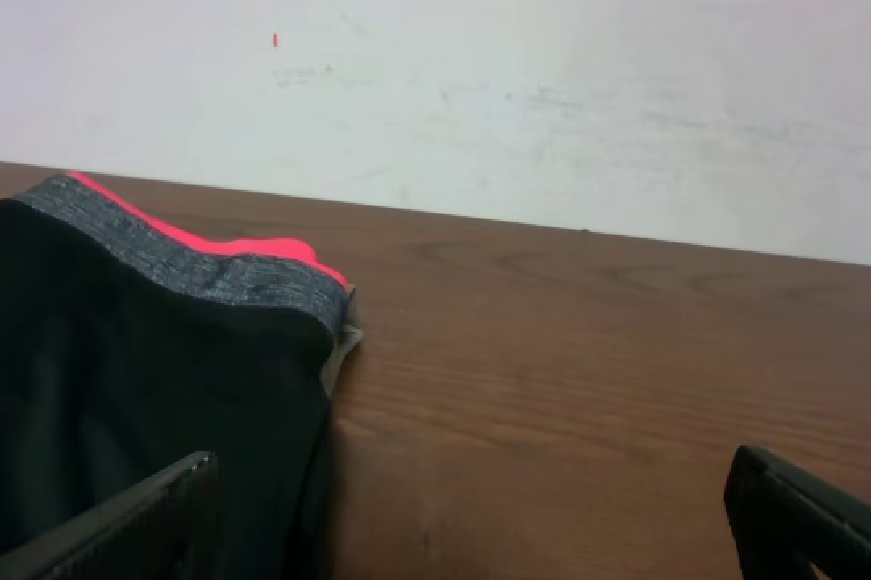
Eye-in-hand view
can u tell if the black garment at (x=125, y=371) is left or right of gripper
Should be left.
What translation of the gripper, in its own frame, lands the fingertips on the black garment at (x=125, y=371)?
Shift 137 mm left, 49 mm down and 103 mm forward.
